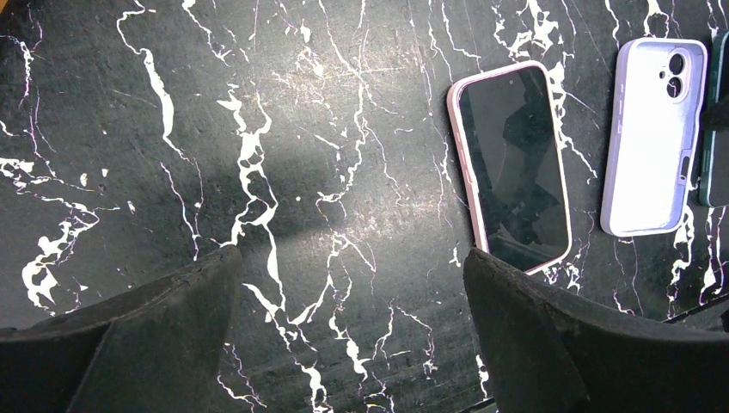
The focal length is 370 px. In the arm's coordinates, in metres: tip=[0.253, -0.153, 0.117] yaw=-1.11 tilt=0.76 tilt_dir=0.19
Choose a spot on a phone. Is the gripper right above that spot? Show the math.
Phone: pixel (499, 99)
Where the gripper would land: (315, 214)
Error right in the picture: about 0.124 m
Error up in the picture: about 0.076 m
Picture right, in the arm's axes = (cos(yaw), sin(yaw)) = (cos(-1.11), sin(-1.11)) = (0.445, -0.896)
Picture up, in the arm's axes = (-sin(yaw), cos(yaw)) = (0.896, 0.445)
Move = error right * picture right + error up * picture up = 0.124 * (0.445, -0.896) + 0.076 * (0.896, 0.445) = (0.123, -0.077) m
Target = tip + move = (0.253, -0.153) + (0.123, -0.077) = (0.376, -0.230) m
Length of the move = sqrt(0.123^2 + (-0.077)^2) = 0.145 m
Lined up (within 0.02 m)? 0.145 >= 0.02, so no
